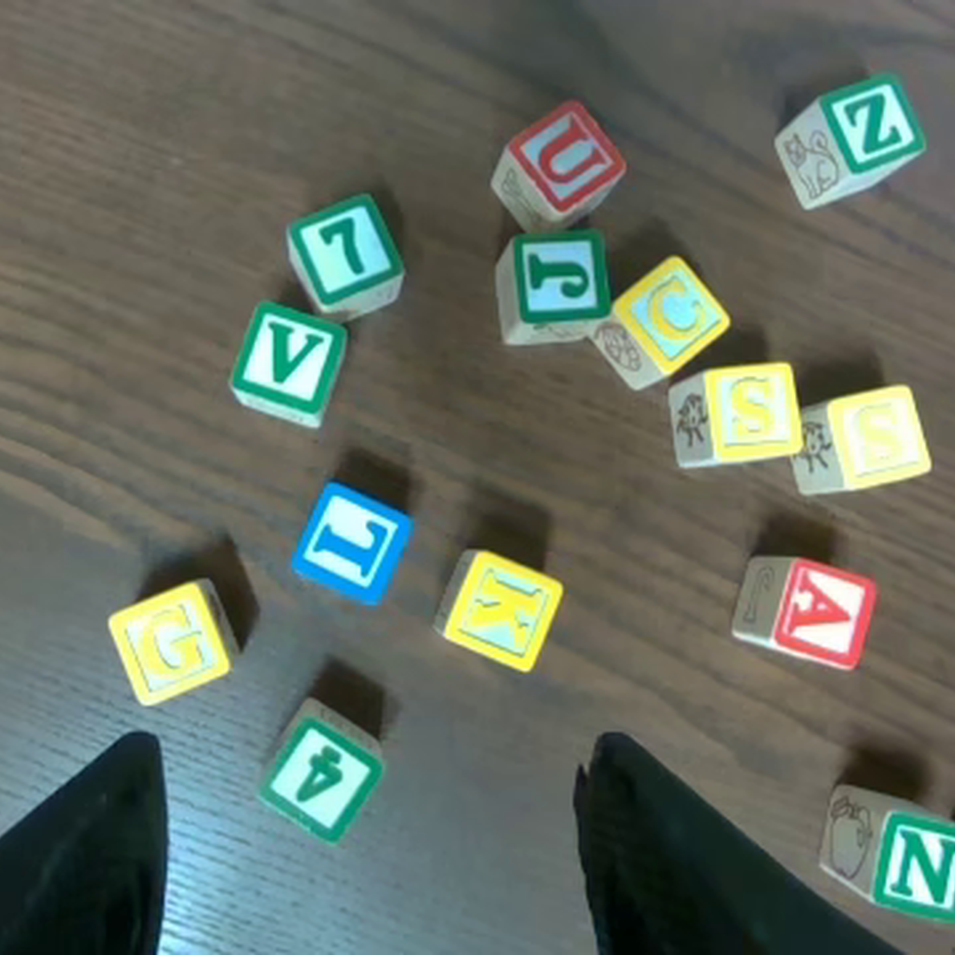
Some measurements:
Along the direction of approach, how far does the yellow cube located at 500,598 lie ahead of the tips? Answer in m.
0.155 meters
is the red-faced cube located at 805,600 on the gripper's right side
yes
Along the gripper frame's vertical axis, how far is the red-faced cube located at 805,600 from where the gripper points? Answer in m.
down 0.084 meters
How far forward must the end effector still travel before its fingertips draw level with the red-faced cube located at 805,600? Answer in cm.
15.9 centimeters
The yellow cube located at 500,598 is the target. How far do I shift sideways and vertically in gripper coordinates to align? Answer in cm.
right 4.2 centimeters; down 8.0 centimeters
